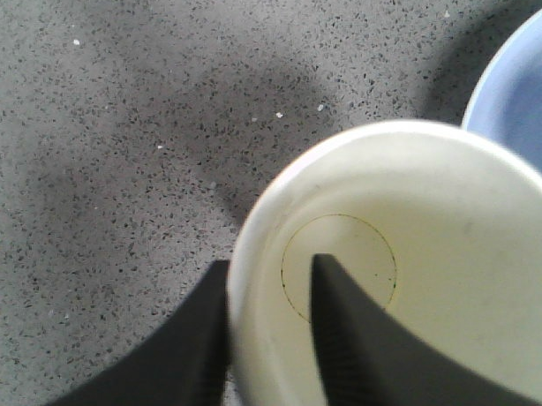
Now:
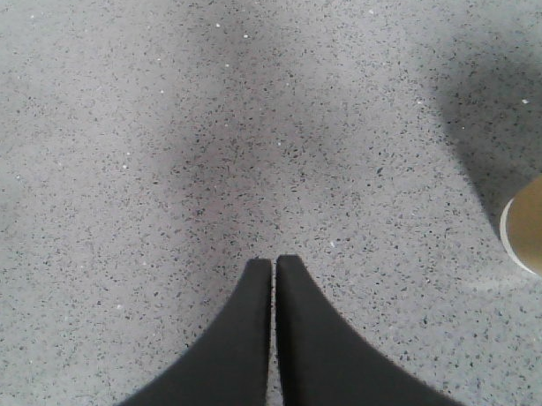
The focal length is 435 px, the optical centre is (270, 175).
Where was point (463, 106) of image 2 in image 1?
[212, 138]
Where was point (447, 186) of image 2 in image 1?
[213, 245]
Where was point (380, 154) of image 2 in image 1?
[126, 225]
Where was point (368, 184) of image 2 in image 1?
[120, 270]
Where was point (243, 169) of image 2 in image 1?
out of view
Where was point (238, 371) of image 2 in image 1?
on the gripper
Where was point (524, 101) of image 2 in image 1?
[279, 115]
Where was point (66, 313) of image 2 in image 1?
out of view
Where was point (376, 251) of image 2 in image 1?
hidden
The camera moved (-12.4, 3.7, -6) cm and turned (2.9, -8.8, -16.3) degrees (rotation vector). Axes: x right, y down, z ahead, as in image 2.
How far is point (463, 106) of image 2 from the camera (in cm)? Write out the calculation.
Match in image 1: (212, 138)
Lens distortion: small
Corrected for the turn = (212, 138) rotated by (-2.9, 8.8, 16.3) degrees = (288, 155)
Shift in x = 288 - 463 = -175 px
Pixels from centre = 288 - 270 = 18 px
Depth = (focal length * move right - pixels from centre * move ahead) / shift = (435 * (-12.4) - 18 * (-6)) / (-175) = (-5394 - (-108)) / (-175) = -5286 / (-175) = 30.2 cm
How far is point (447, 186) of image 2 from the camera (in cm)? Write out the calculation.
Match in image 1: (213, 245)
Lens distortion: small
Corrected for the turn = (213, 245) rotated by (-2.9, 8.8, 16.3) degrees = (259, 257)
Shift in x = 259 - 447 = -188 px
Pixels from centre = 259 - 270 = -11 px
Depth = (focal length * move right - pixels from centre * move ahead) / shift = (435 * (-12.4) - (-11) * (-6)) / (-188) = (-5394 - 66) / (-188) = -5460 / (-188) = 29.0 cm
